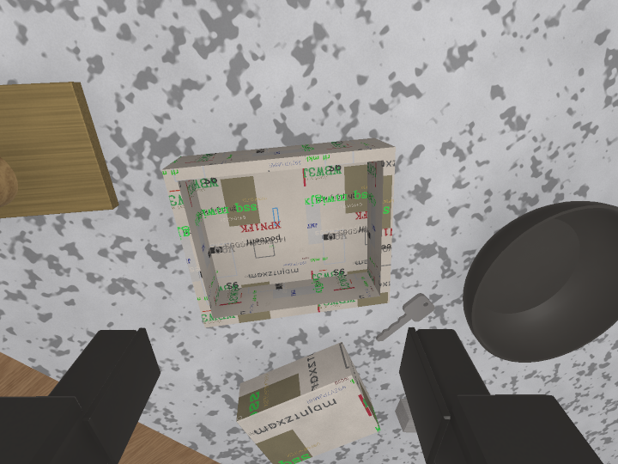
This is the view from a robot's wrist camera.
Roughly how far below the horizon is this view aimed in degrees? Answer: 65
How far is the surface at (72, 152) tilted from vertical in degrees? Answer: 90
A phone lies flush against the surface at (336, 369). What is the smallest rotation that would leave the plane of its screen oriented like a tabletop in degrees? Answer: 90
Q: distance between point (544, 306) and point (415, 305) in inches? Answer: 4.5
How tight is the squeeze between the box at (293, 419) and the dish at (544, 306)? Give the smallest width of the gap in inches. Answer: 3.6
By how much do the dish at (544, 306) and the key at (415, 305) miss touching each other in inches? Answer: 0.8
